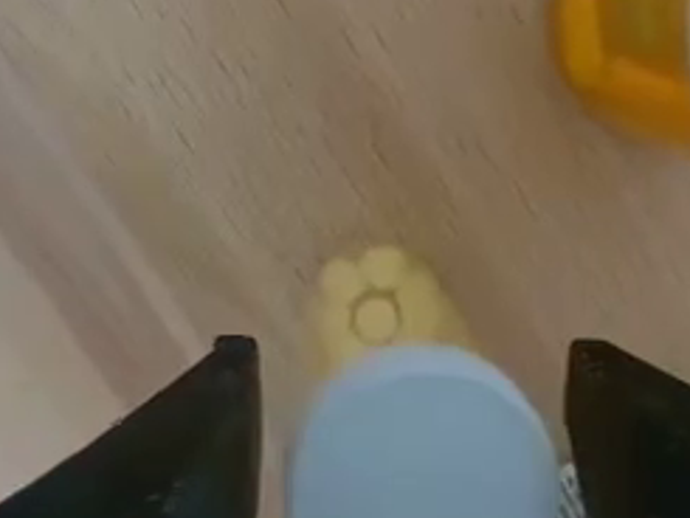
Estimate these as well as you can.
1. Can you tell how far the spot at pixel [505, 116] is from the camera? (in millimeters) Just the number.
137
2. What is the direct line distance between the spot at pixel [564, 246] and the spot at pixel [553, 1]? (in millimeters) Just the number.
37
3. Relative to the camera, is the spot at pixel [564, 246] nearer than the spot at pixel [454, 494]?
No
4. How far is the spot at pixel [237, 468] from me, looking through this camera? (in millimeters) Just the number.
89
